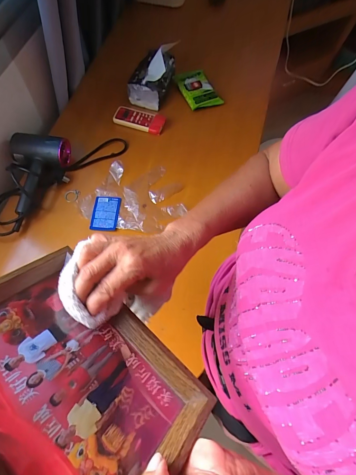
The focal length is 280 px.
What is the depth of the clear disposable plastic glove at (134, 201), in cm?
66.2
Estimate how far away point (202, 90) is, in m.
0.756
